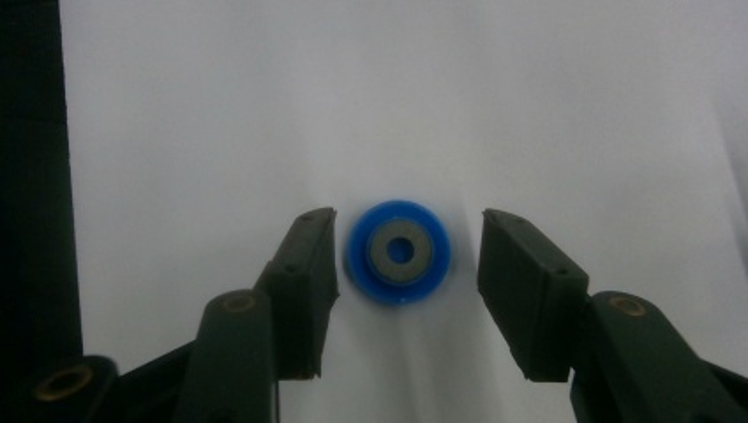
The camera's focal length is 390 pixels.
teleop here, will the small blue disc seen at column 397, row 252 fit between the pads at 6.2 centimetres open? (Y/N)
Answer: Y.
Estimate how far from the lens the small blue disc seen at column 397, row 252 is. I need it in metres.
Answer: 0.112 metres.
